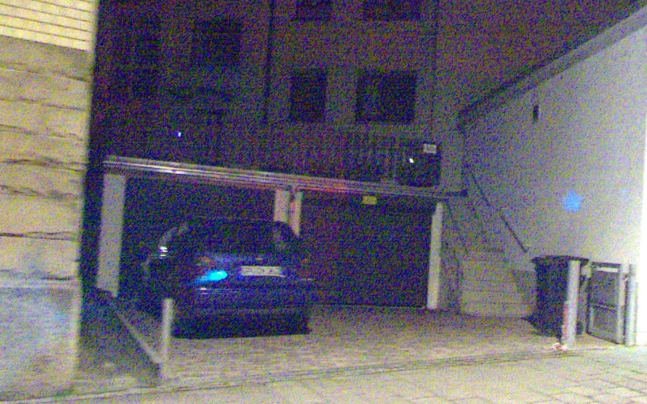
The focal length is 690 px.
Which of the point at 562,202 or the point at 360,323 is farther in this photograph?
the point at 562,202

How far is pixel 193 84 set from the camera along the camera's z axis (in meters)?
20.2

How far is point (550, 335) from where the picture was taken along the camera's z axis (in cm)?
832

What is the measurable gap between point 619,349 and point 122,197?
27.9 feet

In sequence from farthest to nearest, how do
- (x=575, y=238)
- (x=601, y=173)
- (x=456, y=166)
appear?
(x=456, y=166), (x=575, y=238), (x=601, y=173)

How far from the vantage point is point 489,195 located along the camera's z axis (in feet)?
46.1

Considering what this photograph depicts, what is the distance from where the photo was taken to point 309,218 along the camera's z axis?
42.8 feet

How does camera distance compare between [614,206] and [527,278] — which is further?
[527,278]

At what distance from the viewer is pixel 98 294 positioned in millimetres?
10998

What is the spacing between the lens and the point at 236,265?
26.7 ft

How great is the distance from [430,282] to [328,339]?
5.85m

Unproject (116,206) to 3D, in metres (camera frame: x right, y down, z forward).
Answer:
(-3.42, 0.09, 12.36)

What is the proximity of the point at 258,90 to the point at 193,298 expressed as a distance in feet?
40.3

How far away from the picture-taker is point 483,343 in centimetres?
787

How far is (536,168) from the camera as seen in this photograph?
11635 mm

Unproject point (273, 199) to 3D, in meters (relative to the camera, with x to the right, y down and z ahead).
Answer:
(-0.86, -0.04, 12.95)

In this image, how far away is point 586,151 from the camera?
386 inches

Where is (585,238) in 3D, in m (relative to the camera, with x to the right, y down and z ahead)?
(3.81, 0.50, 9.64)

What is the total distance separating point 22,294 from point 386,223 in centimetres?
843

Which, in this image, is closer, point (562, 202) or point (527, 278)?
point (562, 202)

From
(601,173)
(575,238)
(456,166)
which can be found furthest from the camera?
(456,166)

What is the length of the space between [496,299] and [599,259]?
3180 mm

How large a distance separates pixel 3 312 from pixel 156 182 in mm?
7032
